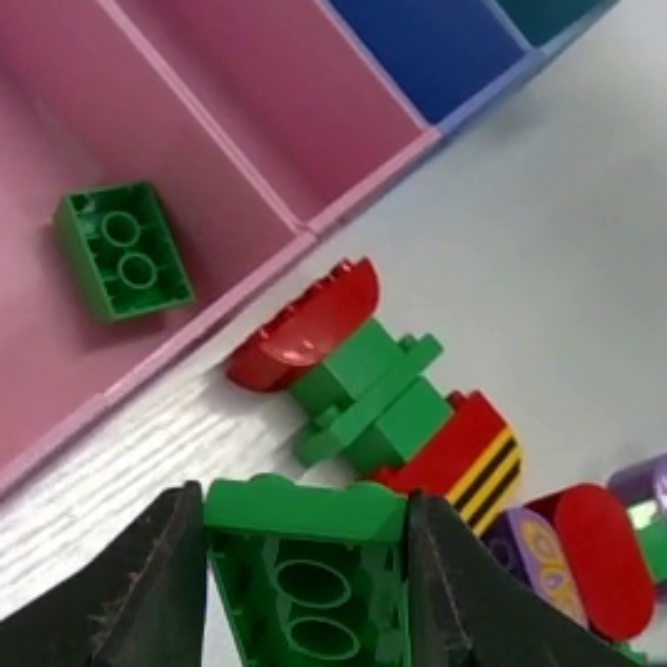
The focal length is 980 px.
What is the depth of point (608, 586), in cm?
38.0
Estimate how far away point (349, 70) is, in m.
0.356
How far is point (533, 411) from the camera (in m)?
0.431
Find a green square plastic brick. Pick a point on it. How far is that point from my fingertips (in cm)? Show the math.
Where the fingertips would meet: at (308, 516), depth ≈ 14.9 cm
Green square plastic brick: at (113, 232), depth ≈ 34.6 cm
Forward = object depth - fingertip depth = 34.6 - 14.9 = 19.7 cm
Right of the fingertips ≈ -7.8 cm
Down from the fingertips ≈ -7.6 cm
Total distance = sqrt(forward^2 + right^2 + down^2) = sqrt(19.7^2 + (-7.8)^2 + (-7.6)^2) = 22.5 cm
